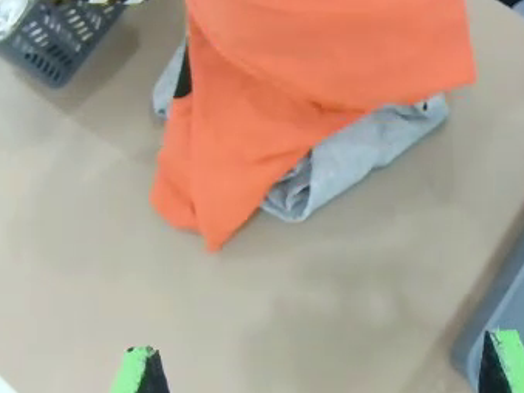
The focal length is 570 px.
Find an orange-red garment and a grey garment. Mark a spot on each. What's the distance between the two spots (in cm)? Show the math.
Orange-red garment: pixel (326, 16), depth: about 26.6 cm
Grey garment: pixel (368, 144), depth: about 46.5 cm
Gap across the image: about 5.0 cm
Depth gap = 46.5 - 26.6 = 19.9 cm
Distance = sqrt(gap across the image^2 + depth gap^2) = sqrt(5.0^2 + 19.9^2) = 20.5 cm
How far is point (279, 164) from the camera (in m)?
0.417
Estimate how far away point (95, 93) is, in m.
0.518
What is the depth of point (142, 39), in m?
0.530
